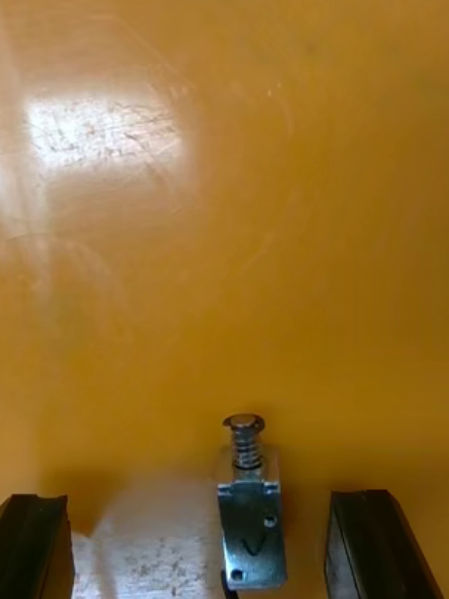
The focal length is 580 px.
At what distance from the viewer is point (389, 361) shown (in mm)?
101

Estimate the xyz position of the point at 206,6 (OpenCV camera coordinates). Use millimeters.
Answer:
(-3, -46, 87)

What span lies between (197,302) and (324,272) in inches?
0.86

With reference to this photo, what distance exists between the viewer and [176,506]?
110 millimetres

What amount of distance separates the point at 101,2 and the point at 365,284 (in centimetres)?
6.3

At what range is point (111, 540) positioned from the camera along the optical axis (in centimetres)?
11.3

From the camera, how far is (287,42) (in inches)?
3.46

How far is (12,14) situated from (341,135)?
0.185 ft

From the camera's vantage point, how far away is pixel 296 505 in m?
0.109

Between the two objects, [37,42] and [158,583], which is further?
[158,583]

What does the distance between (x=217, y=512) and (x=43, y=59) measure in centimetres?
8.5

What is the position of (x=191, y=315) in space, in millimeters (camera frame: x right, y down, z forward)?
(-6, 3, 100)

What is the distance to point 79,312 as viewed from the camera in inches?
3.97

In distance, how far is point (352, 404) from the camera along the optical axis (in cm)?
10.4

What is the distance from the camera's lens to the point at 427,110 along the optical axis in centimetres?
9.0

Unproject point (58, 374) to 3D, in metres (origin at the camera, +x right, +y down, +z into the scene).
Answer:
(-0.030, 0.013, 0.104)

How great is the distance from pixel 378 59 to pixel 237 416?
0.063 metres

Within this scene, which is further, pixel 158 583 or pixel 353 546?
pixel 158 583

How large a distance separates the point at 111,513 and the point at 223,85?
0.079m

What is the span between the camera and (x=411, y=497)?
0.108 meters
